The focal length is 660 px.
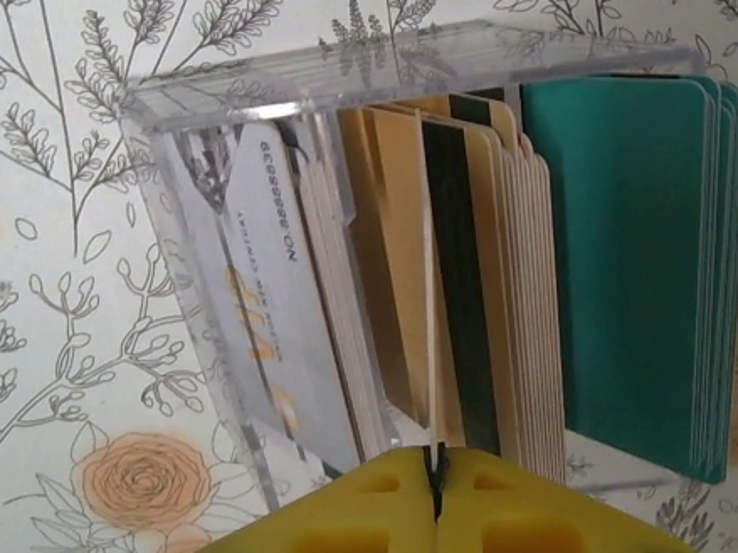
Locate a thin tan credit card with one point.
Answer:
(429, 301)

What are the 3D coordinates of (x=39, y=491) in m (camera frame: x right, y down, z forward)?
(-0.100, 0.065, 0.213)

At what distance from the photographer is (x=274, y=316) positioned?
5.97 inches

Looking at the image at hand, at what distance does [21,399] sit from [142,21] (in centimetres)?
11.4

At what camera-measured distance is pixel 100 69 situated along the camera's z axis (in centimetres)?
16.0

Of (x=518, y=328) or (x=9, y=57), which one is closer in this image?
(x=518, y=328)

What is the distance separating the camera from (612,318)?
5.31 inches

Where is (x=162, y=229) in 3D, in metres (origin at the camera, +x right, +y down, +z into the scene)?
(-0.055, -0.013, 0.179)

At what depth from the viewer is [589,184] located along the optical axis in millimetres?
124

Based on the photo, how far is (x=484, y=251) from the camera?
0.121m

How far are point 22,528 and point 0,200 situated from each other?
0.359ft

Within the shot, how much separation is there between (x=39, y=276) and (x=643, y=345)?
0.502 ft

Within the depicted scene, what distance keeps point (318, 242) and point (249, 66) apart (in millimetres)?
58

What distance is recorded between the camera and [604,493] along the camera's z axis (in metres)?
0.242

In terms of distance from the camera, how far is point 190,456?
0.213 metres

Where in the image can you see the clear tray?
(187, 167)

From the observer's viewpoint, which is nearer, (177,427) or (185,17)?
(185,17)

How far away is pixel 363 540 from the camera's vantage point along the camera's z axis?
7.4 cm

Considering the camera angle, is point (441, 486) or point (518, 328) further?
point (518, 328)
